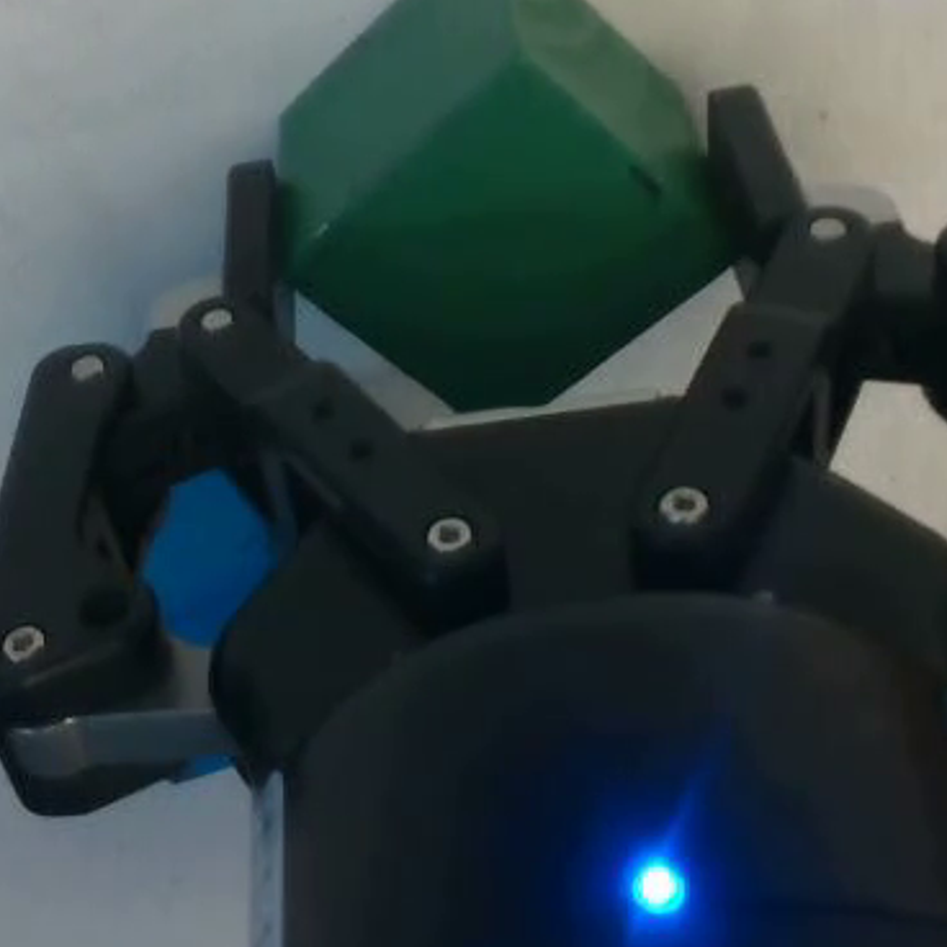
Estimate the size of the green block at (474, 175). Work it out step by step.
True size ≈ 6.7 cm
Edges: (349, 50), (634, 336)
Apparent size = sqrt((634 - 349)^2 + (336 - 50)^2) = 404 px
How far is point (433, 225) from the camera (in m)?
0.23
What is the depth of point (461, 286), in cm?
23.2
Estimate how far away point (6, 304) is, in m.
0.30
